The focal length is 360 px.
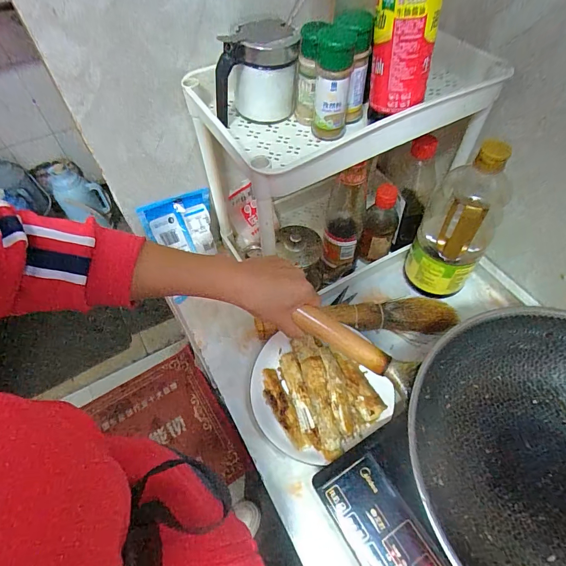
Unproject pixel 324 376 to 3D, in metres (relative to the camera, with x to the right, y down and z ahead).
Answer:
(0.055, 0.124, 0.477)

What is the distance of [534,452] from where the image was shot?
0.420m

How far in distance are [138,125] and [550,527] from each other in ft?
2.173

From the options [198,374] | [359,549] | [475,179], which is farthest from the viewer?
[198,374]

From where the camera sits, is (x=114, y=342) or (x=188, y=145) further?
(x=114, y=342)

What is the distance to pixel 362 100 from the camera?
44.3cm

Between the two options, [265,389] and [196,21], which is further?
[265,389]

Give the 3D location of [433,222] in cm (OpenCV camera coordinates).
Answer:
(22.6, -9.1, 54.2)

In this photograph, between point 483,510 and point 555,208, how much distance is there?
38.7 centimetres

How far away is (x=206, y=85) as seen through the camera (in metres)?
0.455

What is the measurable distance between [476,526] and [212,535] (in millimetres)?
272

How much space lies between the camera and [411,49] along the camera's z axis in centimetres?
35.6

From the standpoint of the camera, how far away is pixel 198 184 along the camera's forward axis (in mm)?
576

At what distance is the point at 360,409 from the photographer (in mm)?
479

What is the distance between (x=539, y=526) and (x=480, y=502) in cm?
6.0

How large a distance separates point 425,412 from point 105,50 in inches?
21.00

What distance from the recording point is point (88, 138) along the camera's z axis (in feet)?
1.462

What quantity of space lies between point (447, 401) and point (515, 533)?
5.41 inches

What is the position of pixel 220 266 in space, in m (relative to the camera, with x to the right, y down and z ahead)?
(-0.062, -0.016, 0.360)

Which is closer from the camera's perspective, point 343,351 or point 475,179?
point 343,351

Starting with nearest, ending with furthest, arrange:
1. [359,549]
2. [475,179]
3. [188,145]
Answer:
1. [359,549]
2. [475,179]
3. [188,145]

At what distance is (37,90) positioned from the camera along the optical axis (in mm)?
1342

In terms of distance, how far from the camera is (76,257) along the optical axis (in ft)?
0.960
